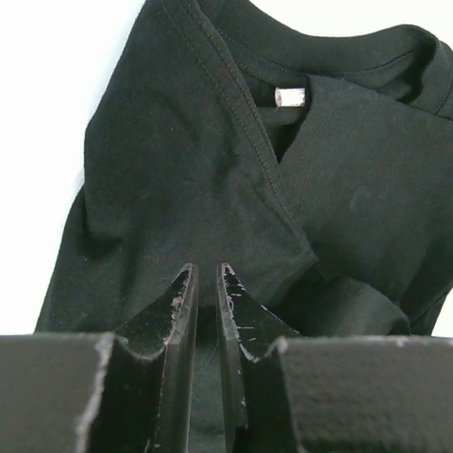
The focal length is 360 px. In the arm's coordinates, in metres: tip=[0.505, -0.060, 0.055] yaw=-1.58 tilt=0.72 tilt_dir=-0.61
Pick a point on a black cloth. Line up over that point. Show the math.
Black cloth: at (349, 203)
Spot straight below the gripper: (166, 236)
Error right in the picture ≈ 0.120 m
Error up in the picture ≈ 0.004 m
Picture right, in the arm's axes = (cos(yaw), sin(yaw)) = (cos(-1.58), sin(-1.58)) = (-0.009, -1.000)
Picture up, in the arm's axes = (-sin(yaw), cos(yaw)) = (1.000, -0.009)
Move = error right · picture right + error up · picture up = 0.120 · (-0.009, -1.000) + 0.004 · (1.000, -0.009) = (0.003, -0.120) m
Target = tip + move = (0.505, -0.060) + (0.003, -0.120) = (0.508, -0.180) m
Distance to move = √(0.003² + (-0.120)²) = 0.120 m
Already lined up (within 0.02 m)? 0.120 ≥ 0.02, so no
